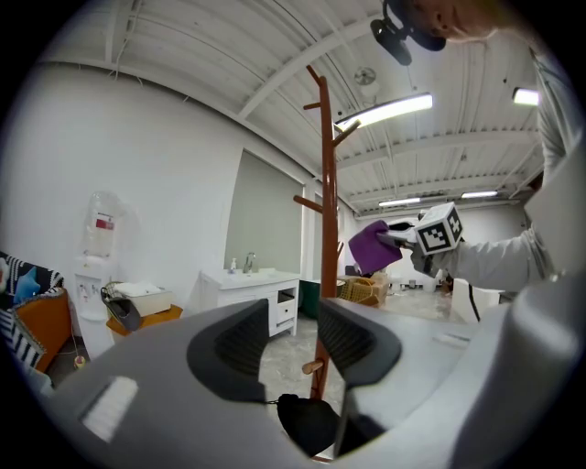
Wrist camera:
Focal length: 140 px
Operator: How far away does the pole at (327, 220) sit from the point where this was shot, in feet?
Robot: Its depth is about 0.9 ft.
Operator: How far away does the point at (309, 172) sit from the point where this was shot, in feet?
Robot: Its depth is about 9.2 ft.
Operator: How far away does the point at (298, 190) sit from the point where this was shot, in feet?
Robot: Its depth is about 8.5 ft.
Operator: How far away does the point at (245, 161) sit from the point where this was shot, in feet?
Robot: Its depth is about 5.6 ft.
